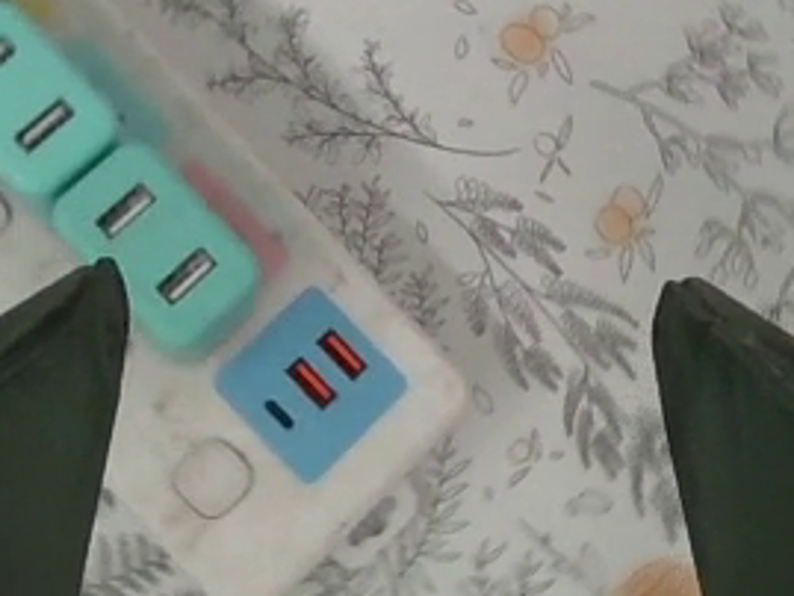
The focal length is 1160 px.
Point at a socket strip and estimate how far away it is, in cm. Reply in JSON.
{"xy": [249, 526], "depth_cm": 26.5}
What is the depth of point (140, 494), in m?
0.263
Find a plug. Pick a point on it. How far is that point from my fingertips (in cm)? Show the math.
Where the fingertips would meet: at (387, 301), depth ≈ 14.9 cm
Plug: at (131, 213), depth ≈ 23.4 cm
Ahead = object depth − fingertip depth = 23.4 − 14.9 = 8.5 cm
Right of the fingertips ≈ -5.3 cm
Down from the fingertips ≈ -0.7 cm
Total distance = √(ahead² + right² + down²) = √(8.5² + (-5.3)² + (-0.7)²) = 10.0 cm
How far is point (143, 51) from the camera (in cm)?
28.9
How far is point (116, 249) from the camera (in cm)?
23.1
